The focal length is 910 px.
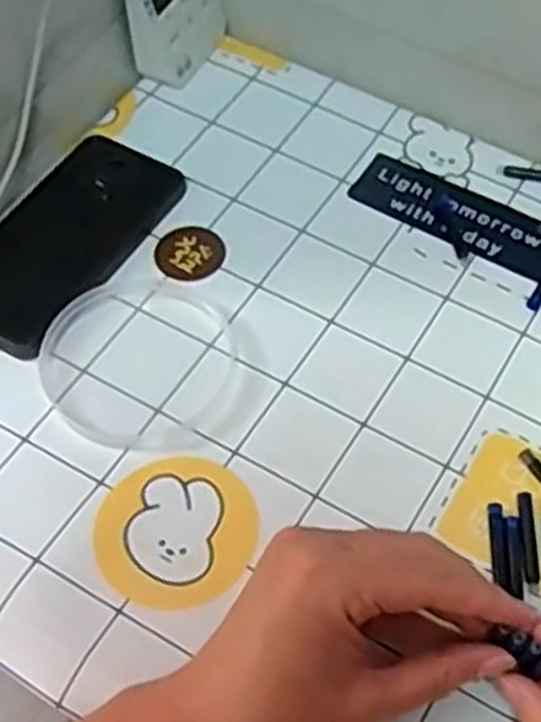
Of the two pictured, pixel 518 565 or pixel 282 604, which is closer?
pixel 282 604

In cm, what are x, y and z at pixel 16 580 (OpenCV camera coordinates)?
(-11.9, 10.4, 43.1)

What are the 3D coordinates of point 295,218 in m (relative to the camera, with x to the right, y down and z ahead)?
(0.015, -0.085, 0.560)

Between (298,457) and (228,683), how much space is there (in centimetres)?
14.9

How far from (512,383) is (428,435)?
2.29 inches

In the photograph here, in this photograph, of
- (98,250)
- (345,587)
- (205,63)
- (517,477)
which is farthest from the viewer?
(205,63)

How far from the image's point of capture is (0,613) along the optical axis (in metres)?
0.424

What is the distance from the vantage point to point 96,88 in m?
0.605

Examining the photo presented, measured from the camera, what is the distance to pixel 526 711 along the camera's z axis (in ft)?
1.174

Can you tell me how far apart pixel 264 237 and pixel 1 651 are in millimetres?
274

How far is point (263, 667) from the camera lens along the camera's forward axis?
0.335 m

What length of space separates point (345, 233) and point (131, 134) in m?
0.157

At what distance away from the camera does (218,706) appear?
1.104 feet

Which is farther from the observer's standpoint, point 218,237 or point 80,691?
point 218,237

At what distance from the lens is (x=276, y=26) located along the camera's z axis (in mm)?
649

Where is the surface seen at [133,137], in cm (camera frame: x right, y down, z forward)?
(-8.6, -14.0, 60.0)

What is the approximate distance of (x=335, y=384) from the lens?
0.489 meters

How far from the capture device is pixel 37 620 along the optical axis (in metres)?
0.423

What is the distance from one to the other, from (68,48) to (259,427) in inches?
10.38

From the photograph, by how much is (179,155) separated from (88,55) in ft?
0.260

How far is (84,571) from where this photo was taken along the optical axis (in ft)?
1.417

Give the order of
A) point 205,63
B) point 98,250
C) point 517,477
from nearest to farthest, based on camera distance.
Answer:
point 517,477
point 98,250
point 205,63
